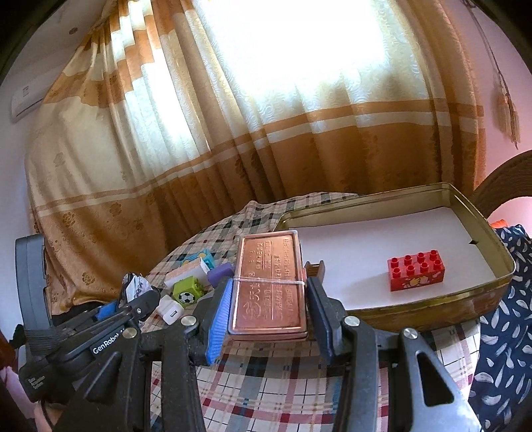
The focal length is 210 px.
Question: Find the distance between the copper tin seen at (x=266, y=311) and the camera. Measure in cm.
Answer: About 10.2 centimetres.

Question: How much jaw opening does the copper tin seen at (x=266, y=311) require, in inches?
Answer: About 1.5 inches.

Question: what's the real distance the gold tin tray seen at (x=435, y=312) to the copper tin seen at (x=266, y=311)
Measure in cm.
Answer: About 13.9 centimetres.

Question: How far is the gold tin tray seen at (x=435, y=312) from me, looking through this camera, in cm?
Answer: About 11.5 centimetres.

